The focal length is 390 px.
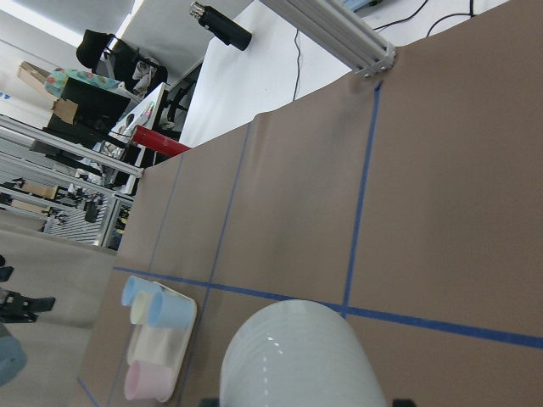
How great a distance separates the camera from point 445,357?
0.41 m

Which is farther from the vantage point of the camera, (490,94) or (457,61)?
(457,61)

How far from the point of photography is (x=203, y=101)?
161.0cm

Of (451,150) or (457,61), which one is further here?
(457,61)

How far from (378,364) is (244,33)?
124.6 cm

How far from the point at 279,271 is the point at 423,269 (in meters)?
0.27

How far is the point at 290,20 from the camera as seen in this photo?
0.56 meters

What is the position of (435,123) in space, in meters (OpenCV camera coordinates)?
(0.214, -0.103, 0.514)

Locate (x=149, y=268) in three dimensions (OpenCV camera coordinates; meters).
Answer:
(-0.368, 0.199, 1.178)

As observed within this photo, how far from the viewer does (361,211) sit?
22.43 inches

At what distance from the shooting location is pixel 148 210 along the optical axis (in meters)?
1.38

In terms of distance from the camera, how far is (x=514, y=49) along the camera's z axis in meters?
0.46

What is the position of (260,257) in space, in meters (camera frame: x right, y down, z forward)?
(-0.022, 0.103, 0.733)

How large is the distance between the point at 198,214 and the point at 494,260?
2.475 feet

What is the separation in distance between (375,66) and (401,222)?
10.33 inches

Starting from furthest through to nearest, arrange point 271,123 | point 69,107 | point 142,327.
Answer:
point 69,107 → point 142,327 → point 271,123

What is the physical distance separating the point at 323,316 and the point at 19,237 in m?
2.00

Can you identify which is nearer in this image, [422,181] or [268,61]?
[422,181]

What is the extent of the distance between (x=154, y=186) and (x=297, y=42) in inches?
27.39

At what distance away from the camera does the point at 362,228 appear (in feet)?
1.82

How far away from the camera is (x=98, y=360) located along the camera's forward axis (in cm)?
127.2

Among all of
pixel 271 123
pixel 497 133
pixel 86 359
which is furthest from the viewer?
pixel 86 359

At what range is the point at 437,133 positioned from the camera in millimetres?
508
